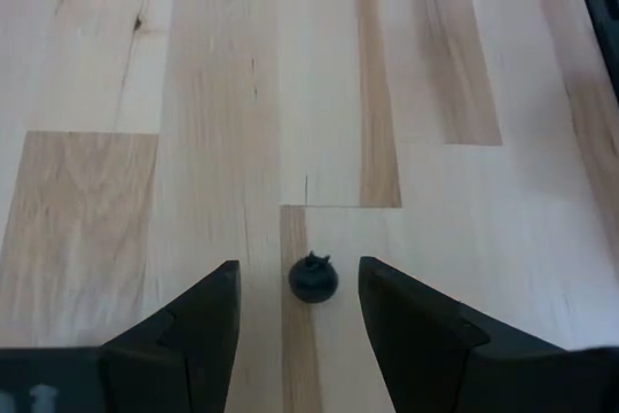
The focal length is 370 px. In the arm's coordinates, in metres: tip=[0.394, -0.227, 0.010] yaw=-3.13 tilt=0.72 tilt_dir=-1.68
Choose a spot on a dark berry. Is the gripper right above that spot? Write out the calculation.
Dark berry: pixel (312, 279)
Where the gripper would land: (294, 278)
Error right in the picture: about 0.005 m
Error up in the picture: about 0.000 m
Picture right, in the arm's axes = (cos(yaw), sin(yaw)) = (cos(-3.13), sin(-3.13)) = (-1.000, -0.012)
Picture up, in the arm's axes = (-sin(yaw), cos(yaw)) = (0.012, -1.000)
Move = error right * picture right + error up * picture up = 0.005 * (-1.000, -0.012) + 0.000 * (0.012, -1.000) = (-0.005, 0.000) m
New position = tip + move = (0.394, -0.227) + (-0.005, 0.000) = (0.389, -0.227) m
Distance to move = sqrt((-0.005)^2 + 0.000^2) = 0.005 m
Lined up (within 0.02 m)? 0.005 < 0.02, so yes
